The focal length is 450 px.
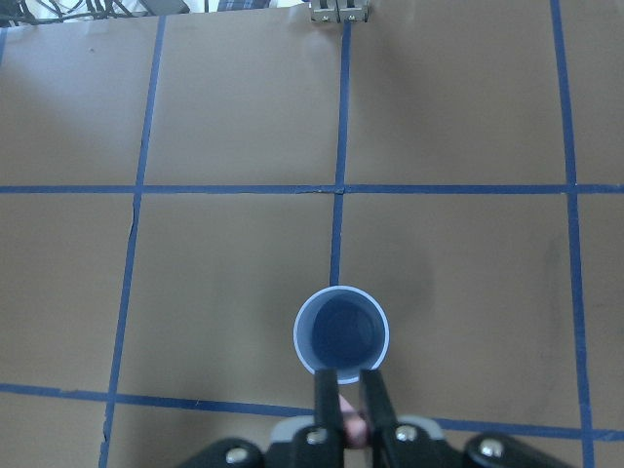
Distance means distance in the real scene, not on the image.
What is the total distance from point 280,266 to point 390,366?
155mm

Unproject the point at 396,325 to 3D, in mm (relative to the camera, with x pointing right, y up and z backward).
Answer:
(81, -97, -463)

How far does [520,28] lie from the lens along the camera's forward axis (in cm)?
50.9

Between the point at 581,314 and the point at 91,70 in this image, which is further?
the point at 91,70

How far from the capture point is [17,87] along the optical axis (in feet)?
1.98

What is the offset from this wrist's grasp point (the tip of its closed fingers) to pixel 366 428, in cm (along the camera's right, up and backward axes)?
(0.4, 0.1, 2.5)

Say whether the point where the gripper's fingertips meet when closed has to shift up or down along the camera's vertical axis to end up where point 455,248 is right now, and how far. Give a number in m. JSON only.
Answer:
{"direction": "up", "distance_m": 0.042}

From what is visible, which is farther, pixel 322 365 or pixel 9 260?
pixel 9 260

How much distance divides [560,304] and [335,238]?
0.766 feet

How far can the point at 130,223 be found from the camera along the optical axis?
53.3 centimetres

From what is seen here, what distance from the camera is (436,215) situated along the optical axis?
48.0 cm

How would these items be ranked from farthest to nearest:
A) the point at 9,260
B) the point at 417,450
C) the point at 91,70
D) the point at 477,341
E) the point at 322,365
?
the point at 91,70 > the point at 9,260 > the point at 477,341 > the point at 322,365 > the point at 417,450

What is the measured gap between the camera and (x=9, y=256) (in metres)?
0.55

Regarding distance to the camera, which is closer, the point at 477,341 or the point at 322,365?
the point at 322,365

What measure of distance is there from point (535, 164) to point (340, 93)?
0.23 meters

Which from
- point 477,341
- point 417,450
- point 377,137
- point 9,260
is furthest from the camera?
point 9,260

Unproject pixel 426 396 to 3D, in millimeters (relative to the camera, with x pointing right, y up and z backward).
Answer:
(107, -163, -444)

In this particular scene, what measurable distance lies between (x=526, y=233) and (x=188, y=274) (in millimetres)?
365

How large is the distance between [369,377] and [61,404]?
1.586 feet

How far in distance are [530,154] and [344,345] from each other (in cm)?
28.2

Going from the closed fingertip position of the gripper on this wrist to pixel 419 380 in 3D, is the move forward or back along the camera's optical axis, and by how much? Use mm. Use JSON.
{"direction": "forward", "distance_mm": 288}

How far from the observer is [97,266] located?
0.53 metres

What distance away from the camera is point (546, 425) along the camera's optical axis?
422 mm

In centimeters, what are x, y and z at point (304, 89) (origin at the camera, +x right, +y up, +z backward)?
(-1.6, 16.8, -53.5)

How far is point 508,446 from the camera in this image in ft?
0.34

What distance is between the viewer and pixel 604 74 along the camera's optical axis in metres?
0.48

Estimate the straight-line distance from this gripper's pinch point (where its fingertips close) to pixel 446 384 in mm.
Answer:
320
